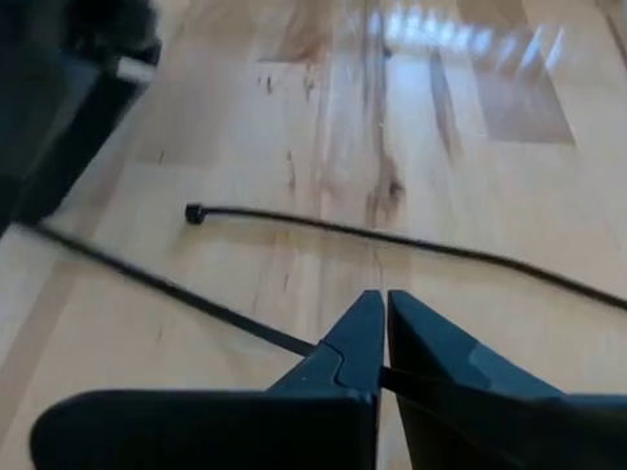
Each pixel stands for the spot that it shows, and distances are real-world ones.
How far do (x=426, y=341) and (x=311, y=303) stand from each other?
91mm

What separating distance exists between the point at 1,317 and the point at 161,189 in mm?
77

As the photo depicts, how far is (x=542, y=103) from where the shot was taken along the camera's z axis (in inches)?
8.87

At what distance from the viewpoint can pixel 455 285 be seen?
165 millimetres

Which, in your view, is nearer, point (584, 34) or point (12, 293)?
point (12, 293)

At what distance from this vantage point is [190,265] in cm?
17.2

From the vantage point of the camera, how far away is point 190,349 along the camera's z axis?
0.152 m

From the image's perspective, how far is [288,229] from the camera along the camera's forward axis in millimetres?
182

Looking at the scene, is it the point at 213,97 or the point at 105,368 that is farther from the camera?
the point at 213,97

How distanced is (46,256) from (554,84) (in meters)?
0.271

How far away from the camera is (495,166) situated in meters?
0.200

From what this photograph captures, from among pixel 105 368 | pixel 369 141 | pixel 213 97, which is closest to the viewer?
pixel 105 368

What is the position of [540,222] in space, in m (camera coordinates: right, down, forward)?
(0.101, -0.006, 0.181)

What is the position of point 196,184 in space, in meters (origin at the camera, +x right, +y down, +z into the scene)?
(-0.053, -0.023, 0.197)

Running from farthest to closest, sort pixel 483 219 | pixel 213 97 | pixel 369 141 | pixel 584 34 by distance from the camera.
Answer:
pixel 584 34 → pixel 213 97 → pixel 369 141 → pixel 483 219

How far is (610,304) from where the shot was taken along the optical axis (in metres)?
0.159

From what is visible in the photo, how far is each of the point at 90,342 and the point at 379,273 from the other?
0.359ft

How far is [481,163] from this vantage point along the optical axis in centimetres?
20.2

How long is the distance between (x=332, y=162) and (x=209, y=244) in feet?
0.230

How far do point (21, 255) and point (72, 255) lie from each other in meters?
0.020

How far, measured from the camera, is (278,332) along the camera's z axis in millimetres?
155

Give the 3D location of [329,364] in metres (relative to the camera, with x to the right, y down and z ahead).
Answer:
(0.003, 0.020, 0.066)

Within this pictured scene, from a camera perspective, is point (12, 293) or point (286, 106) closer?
point (12, 293)
